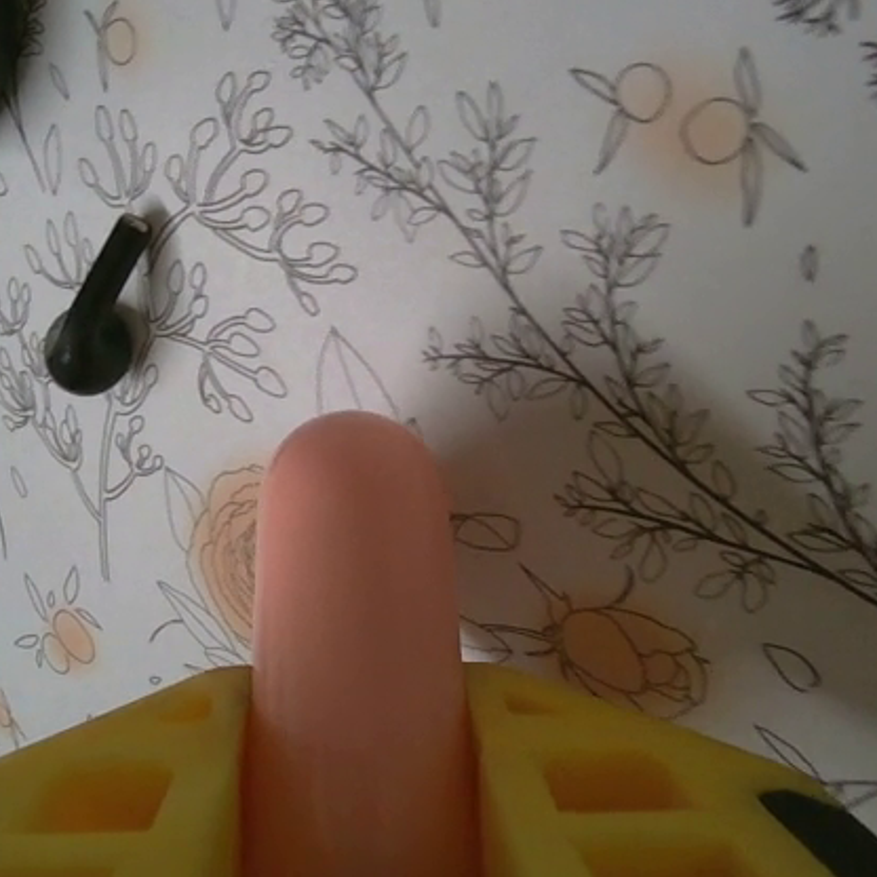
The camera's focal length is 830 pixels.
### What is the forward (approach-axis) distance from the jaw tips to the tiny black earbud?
approximately 5.5 cm

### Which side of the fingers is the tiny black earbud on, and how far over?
4.2 cm left

